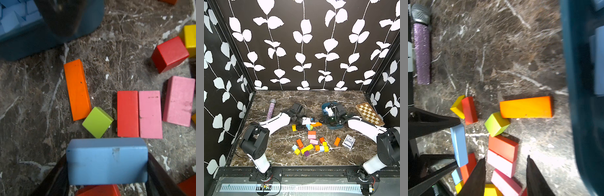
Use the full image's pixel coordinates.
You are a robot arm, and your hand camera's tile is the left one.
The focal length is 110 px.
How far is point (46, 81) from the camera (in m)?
0.199
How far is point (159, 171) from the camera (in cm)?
7.1
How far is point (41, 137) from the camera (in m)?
0.186
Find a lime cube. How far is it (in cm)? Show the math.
Pixel: (97, 124)
Opposite edges: (88, 115), (106, 129)
Size in the image = √((106 − 88)² + (129 − 115)²) = 23 px
Physical size ≈ 3.0 cm
Depth = focal length × physical size / size in the image = 110 × 3.0 / 23 = 14.3 cm
